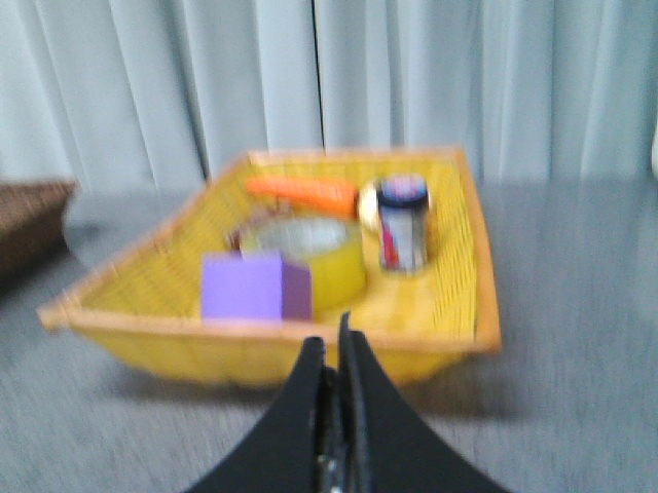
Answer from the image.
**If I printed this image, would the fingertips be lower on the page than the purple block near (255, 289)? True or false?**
true

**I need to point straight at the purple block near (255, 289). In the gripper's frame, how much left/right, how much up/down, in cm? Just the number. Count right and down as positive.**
-5.0, 7.7

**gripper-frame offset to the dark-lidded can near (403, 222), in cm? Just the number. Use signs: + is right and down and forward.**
6.5, 8.0, 33.9

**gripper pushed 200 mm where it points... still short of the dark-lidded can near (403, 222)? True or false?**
true

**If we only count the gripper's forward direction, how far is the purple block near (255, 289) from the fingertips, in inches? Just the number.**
7.7

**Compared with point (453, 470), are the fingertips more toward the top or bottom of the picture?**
top

